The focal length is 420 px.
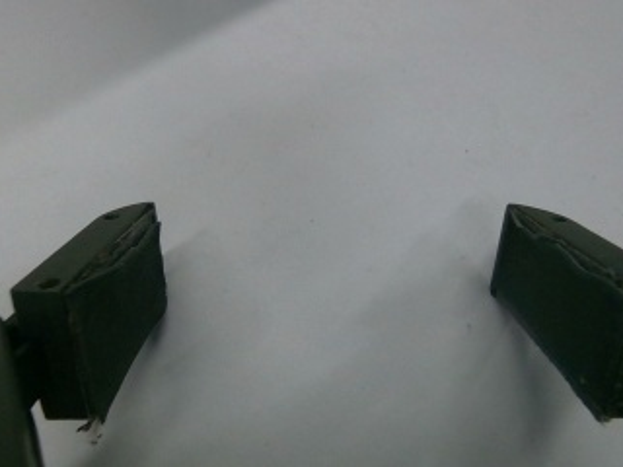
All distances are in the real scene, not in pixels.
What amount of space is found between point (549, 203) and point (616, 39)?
0.247 ft

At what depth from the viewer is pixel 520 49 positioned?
5.57 inches

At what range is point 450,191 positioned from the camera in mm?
116

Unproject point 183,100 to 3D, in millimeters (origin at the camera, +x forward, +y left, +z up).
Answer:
(127, 39, 40)

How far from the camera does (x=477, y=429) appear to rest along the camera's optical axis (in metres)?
0.091

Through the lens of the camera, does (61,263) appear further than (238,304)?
No

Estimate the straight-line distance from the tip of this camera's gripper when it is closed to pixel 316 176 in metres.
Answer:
0.020

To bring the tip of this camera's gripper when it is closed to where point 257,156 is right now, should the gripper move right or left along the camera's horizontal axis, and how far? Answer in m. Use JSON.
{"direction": "left", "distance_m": 0.022}

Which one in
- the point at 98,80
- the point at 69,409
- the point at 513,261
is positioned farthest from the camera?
the point at 98,80

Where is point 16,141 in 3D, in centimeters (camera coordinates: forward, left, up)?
(11.9, 8.5, 2.7)

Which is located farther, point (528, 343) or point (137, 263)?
point (528, 343)

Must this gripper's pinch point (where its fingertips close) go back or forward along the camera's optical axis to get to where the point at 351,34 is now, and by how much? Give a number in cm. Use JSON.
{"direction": "forward", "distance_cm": 3.0}

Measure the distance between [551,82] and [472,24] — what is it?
3.4 centimetres

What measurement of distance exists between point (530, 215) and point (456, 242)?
0.100ft

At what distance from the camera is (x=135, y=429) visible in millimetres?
88

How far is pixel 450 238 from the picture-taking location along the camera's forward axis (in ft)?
0.361

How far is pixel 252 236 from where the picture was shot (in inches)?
4.27

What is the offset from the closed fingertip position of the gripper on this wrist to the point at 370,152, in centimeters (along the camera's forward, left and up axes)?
(0.9, -1.0, 2.5)

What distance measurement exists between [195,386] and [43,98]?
9.9cm

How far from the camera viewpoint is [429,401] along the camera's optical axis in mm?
93

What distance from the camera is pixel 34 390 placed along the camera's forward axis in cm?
6.0

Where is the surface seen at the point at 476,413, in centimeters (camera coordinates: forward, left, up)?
(9.2, -3.6, -3.9)

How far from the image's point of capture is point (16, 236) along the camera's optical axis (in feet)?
0.347

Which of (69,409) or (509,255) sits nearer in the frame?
(69,409)

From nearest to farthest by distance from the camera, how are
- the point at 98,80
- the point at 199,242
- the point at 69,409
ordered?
the point at 69,409 < the point at 199,242 < the point at 98,80

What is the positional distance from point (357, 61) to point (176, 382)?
0.108 m
